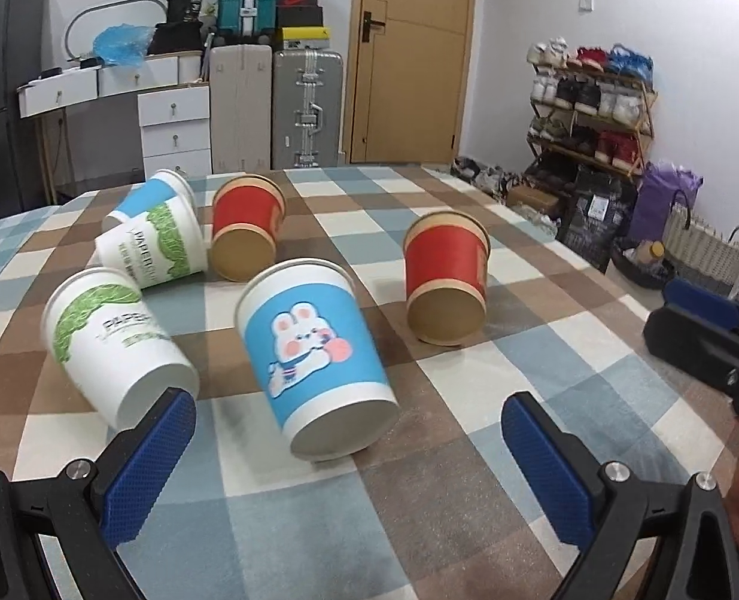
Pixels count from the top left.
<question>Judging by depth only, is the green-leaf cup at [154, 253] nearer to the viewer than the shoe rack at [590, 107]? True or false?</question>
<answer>true</answer>
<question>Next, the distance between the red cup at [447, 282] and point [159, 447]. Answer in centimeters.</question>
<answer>18.4 cm</answer>
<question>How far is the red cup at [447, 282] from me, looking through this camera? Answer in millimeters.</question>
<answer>225 mm</answer>
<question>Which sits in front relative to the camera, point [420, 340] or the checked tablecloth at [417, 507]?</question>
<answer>the checked tablecloth at [417, 507]</answer>
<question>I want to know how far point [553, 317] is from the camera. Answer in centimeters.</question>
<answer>29.7 cm</answer>
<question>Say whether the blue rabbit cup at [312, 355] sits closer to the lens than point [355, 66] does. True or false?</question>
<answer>true</answer>
